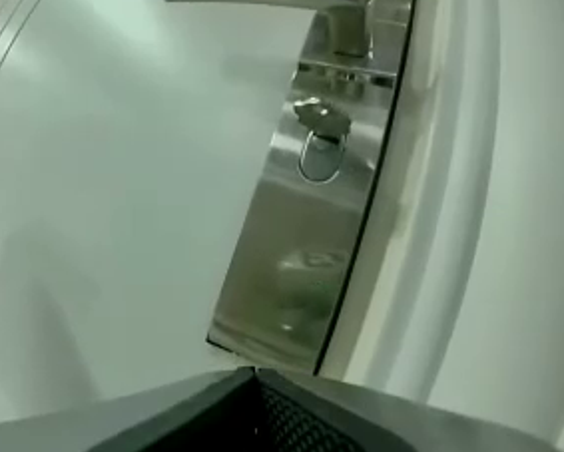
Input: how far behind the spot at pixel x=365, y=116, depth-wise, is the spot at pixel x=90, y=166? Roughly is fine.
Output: 47 millimeters
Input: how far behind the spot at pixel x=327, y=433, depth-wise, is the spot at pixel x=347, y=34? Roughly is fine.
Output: 86 millimeters
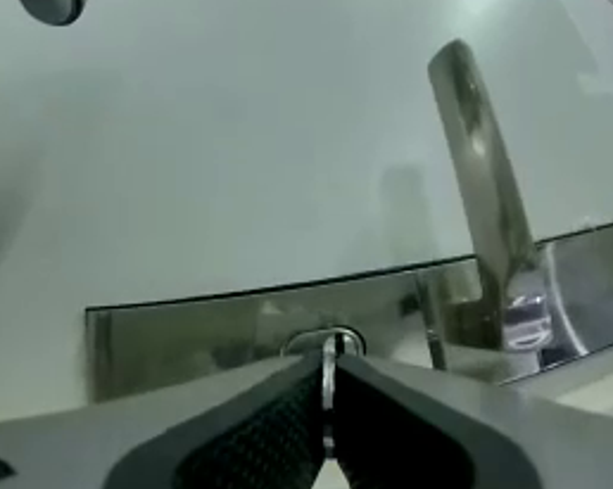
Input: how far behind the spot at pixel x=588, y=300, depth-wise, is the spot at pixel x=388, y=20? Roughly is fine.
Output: 55 millimeters
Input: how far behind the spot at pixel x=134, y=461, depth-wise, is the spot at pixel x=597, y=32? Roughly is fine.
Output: 157 millimeters
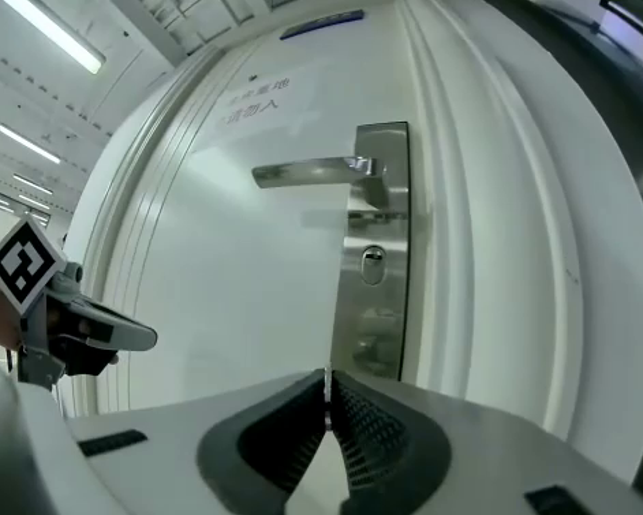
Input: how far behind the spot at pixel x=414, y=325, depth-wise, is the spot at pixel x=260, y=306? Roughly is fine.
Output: 68 millimeters
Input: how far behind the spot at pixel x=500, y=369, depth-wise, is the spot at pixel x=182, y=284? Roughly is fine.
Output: 194 millimeters
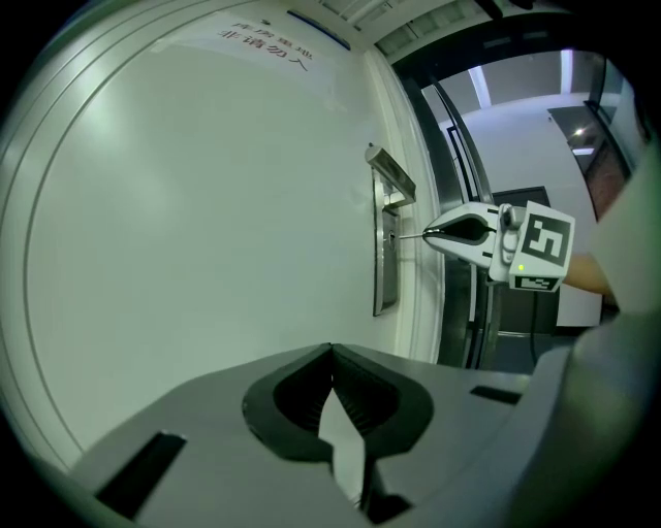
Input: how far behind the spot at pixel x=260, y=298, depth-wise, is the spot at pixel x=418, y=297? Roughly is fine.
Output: 160 millimeters
